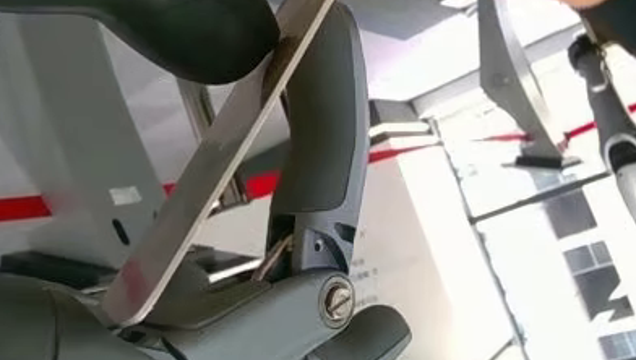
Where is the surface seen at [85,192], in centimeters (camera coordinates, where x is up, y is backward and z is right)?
(-2.0, -111.1, -38.0)

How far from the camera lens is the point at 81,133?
1.16 m

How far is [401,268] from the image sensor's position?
5.70 meters

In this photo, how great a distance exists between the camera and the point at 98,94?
1223mm

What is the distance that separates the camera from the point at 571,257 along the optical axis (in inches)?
230.60

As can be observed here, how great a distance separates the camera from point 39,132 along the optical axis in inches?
44.35

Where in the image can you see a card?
(257, 91)

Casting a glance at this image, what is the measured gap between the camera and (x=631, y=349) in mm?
5630

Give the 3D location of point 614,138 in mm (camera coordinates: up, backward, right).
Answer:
(104, -1790, 729)

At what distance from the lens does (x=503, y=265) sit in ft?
20.11

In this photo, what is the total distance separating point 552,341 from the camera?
5.92m
